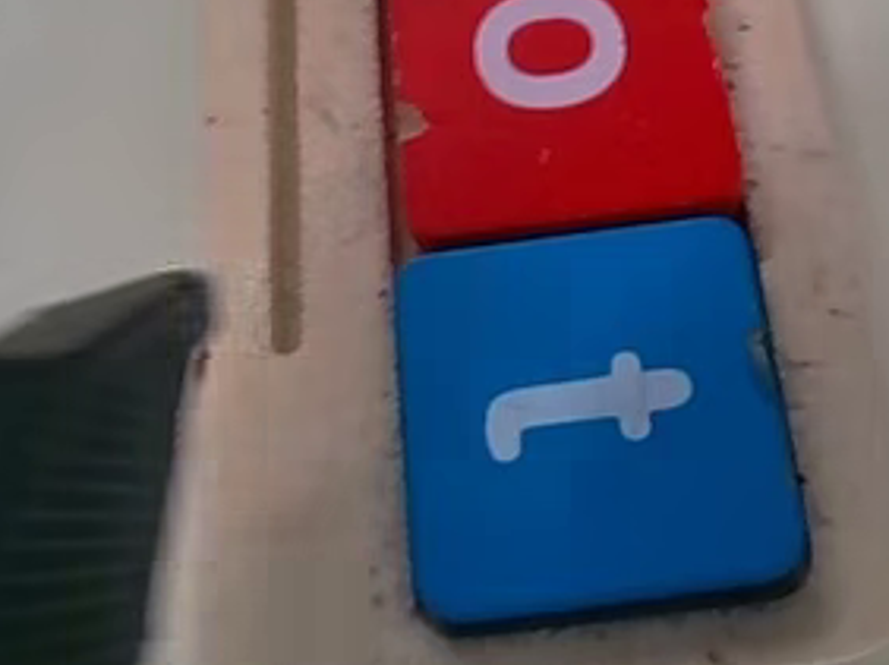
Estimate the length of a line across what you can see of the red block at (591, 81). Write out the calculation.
Physical size ≈ 3.0 cm
Edges: (397, 106), (719, 66)
Size in pixels = √((719 − 397)² + (106 − 66)²) = 324 px
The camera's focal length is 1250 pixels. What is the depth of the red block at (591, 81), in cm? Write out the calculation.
Distance from the camera = focal length × physical size ÷ size in pixels = 1250 × 3.0 ÷ 324 = 11.6 cm
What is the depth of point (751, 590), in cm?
9.5
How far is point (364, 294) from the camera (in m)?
0.115
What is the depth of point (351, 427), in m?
0.109
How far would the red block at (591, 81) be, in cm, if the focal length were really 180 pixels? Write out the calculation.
Distance from the camera = focal length × physical size ÷ size in pixels = 180 × 3.0 ÷ 324 = 1.7 cm
